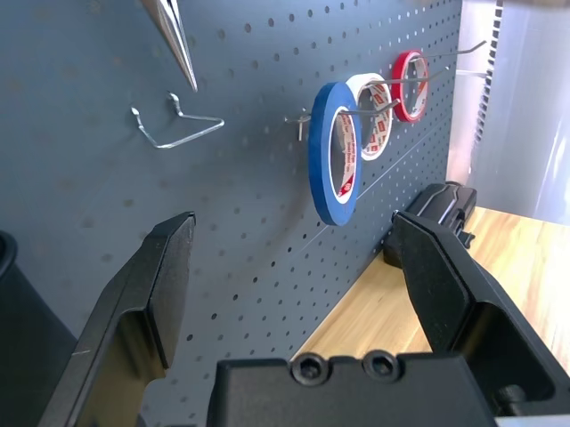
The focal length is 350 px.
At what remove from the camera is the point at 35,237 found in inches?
6.60

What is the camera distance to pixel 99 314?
7.7 cm

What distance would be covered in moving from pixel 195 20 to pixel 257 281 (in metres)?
0.201

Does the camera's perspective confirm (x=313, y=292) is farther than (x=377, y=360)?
Yes

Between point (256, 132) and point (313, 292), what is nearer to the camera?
point (256, 132)

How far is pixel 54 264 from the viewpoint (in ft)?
0.579

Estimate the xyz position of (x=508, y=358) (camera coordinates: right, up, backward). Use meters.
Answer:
(0.049, -0.031, -0.076)

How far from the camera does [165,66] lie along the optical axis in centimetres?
19.9

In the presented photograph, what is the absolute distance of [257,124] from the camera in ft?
0.867

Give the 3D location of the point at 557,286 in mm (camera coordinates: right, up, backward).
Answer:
(356, -92, -452)

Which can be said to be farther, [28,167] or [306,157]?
[306,157]

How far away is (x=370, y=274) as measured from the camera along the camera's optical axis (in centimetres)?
48.5

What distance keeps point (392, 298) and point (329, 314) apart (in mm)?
84

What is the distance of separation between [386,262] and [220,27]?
38.6cm

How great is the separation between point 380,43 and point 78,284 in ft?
1.206

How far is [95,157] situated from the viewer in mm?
181

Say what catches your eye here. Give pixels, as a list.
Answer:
- blue tape ring (334, 151)

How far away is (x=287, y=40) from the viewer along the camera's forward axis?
0.879 feet
